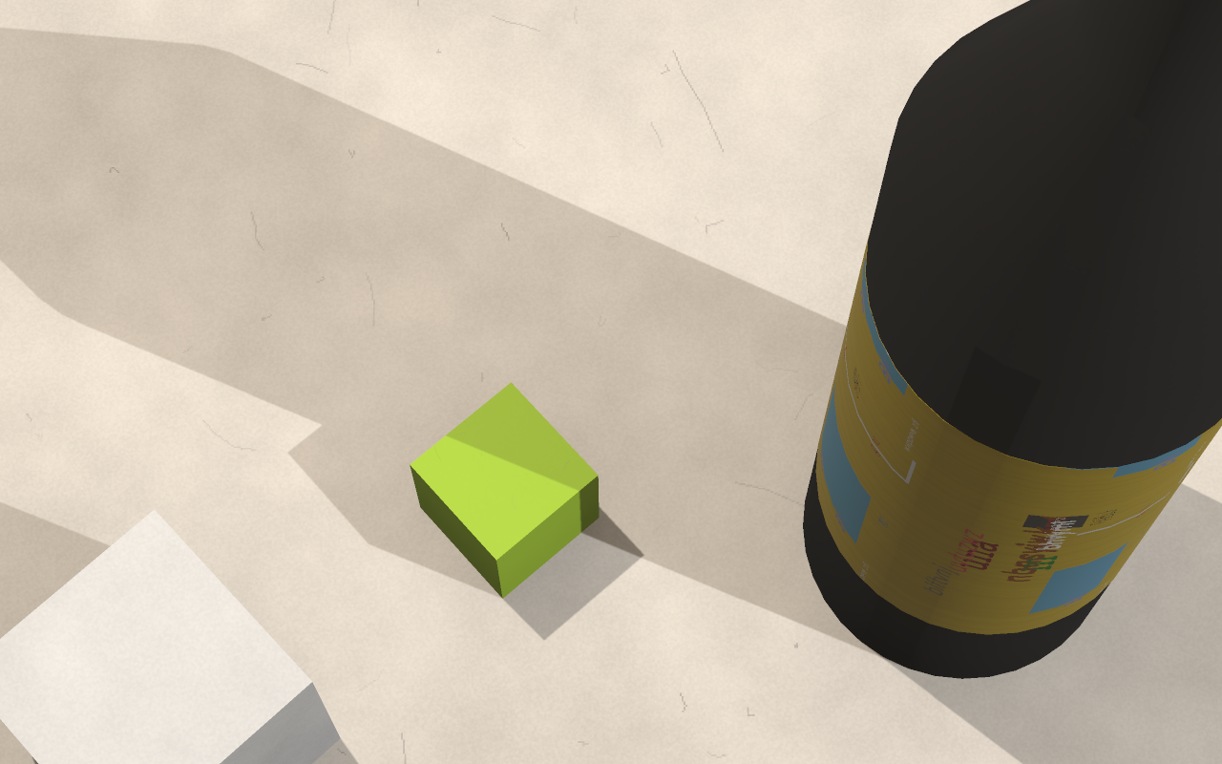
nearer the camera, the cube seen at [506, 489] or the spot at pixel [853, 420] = The spot at pixel [853, 420]
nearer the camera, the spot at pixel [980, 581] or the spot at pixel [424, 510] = The spot at pixel [980, 581]
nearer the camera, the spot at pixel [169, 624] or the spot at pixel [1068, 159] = The spot at pixel [1068, 159]
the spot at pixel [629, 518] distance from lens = 55.9 centimeters
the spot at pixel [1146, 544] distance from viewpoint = 55.6 centimeters
